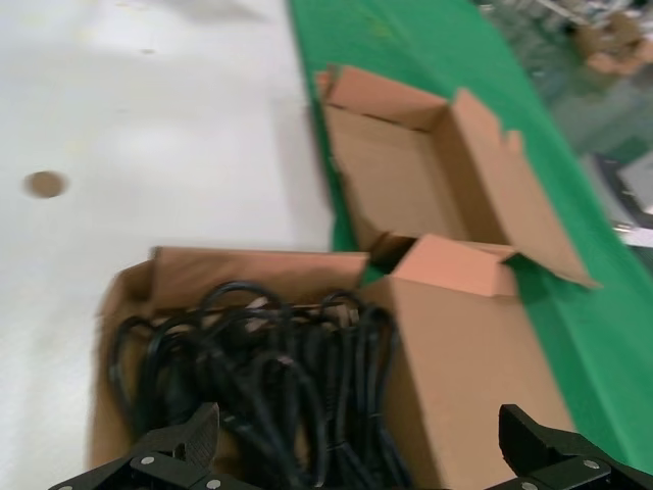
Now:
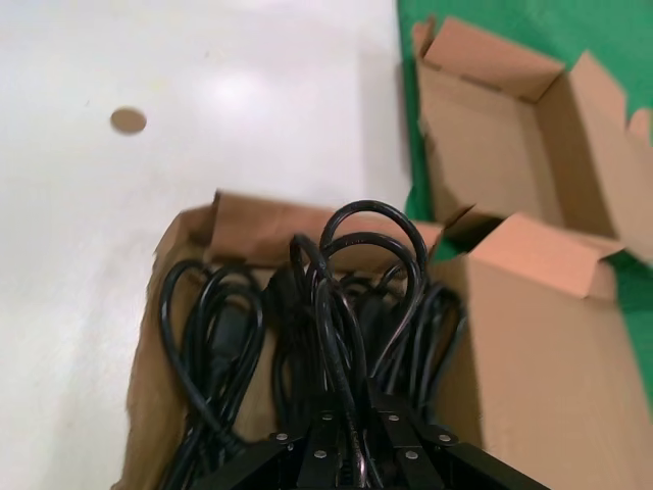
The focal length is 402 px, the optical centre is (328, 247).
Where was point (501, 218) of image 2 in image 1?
[414, 238]
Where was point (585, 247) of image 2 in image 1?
[486, 254]
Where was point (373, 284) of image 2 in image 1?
[312, 313]
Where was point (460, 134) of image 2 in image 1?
[370, 166]
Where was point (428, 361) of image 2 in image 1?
[371, 376]
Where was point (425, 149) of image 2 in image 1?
[341, 183]
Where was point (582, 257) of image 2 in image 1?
[485, 263]
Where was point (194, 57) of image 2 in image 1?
[109, 115]
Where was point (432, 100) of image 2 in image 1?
[341, 138]
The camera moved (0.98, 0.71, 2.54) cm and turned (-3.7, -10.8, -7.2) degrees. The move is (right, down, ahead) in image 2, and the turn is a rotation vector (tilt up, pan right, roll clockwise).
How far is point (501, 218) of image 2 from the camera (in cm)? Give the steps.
In image 1: (414, 238)
Lens distortion: small
Without the rotation = (414, 238) rotated by (3.7, 10.8, 7.2) degrees = (500, 227)
Disparity in y = 227 - 218 = 9 px, too small to triangulate
Depth by eye ≈ 34.3 cm
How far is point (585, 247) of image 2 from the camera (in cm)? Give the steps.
In image 1: (486, 254)
Lens distortion: small
Without the rotation = (486, 254) rotated by (3.7, 10.8, 7.2) degrees = (581, 254)
Disparity in y = 254 - 247 = 7 px, too small to triangulate
Depth by eye ≈ 37.3 cm
